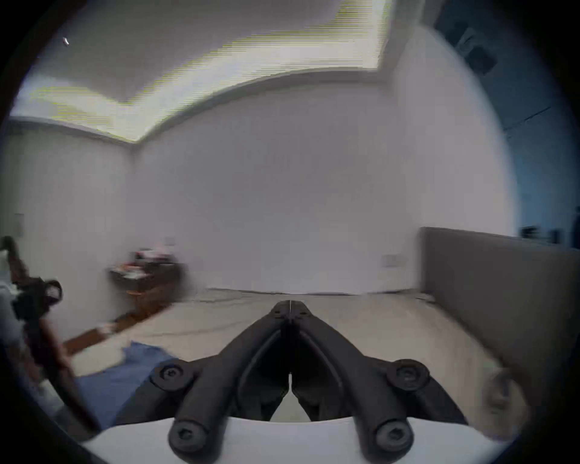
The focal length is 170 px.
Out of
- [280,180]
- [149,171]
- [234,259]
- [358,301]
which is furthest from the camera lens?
[149,171]

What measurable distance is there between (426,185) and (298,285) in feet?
4.363

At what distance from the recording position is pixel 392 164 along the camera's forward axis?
1109mm

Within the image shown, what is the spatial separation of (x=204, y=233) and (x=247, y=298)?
2.427 feet

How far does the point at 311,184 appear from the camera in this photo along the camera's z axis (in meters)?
1.262

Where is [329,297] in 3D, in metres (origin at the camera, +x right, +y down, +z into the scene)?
(0.302, 0.501, 1.241)

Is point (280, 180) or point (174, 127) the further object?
point (174, 127)

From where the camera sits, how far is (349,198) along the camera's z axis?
3.970 feet

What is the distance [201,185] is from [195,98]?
3.149 feet

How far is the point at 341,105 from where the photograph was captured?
3.745 ft

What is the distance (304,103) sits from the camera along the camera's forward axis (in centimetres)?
119.8

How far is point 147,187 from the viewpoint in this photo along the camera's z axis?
1674 mm

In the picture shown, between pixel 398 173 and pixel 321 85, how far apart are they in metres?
1.020

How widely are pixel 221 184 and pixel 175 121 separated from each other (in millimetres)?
1046

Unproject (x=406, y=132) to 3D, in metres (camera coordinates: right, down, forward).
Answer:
(0.962, -0.828, 1.050)

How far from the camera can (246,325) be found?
93.6 cm

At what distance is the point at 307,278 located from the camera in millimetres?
1334

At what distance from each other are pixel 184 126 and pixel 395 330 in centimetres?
255.1

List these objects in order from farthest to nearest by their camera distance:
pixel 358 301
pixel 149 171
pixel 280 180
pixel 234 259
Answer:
pixel 149 171
pixel 234 259
pixel 280 180
pixel 358 301

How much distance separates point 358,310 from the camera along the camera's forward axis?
98.1cm

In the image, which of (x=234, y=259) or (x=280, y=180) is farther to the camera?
(x=234, y=259)

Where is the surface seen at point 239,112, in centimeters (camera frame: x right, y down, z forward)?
(-47.4, -113.2, 131.8)

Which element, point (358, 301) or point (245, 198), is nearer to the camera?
point (358, 301)
